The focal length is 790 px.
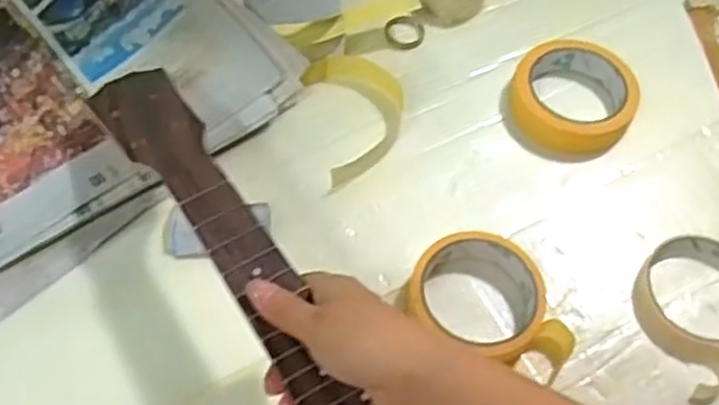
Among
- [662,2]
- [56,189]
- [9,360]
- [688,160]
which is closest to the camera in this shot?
[9,360]

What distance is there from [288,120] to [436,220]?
5.67 inches

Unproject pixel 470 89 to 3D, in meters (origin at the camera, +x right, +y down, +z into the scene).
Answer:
(0.092, -0.093, 0.655)

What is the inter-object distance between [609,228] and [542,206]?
2.13 inches

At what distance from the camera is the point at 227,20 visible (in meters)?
0.61

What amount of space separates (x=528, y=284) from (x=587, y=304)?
0.04 metres

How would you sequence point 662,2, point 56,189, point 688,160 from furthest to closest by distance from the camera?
point 662,2 → point 688,160 → point 56,189

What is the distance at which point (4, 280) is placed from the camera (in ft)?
1.77

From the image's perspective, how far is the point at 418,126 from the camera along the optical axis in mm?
634

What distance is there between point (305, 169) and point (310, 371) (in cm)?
21.0

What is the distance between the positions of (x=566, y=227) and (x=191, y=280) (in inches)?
10.92

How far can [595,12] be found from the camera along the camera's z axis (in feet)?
2.36

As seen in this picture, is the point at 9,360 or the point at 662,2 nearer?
the point at 9,360

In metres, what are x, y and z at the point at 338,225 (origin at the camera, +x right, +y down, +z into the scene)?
(-0.016, 0.017, 0.578)

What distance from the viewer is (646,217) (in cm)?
60.5

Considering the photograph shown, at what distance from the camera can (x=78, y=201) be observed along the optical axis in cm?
56.8

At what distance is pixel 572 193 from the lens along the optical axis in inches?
23.86

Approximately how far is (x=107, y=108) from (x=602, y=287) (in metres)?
0.38

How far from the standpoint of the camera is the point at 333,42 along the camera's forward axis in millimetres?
663

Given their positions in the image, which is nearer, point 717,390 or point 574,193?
point 717,390

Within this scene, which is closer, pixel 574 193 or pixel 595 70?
pixel 574 193

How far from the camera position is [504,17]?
70.0cm

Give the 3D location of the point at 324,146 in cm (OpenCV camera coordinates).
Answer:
(-2.7, -4.3, 61.7)
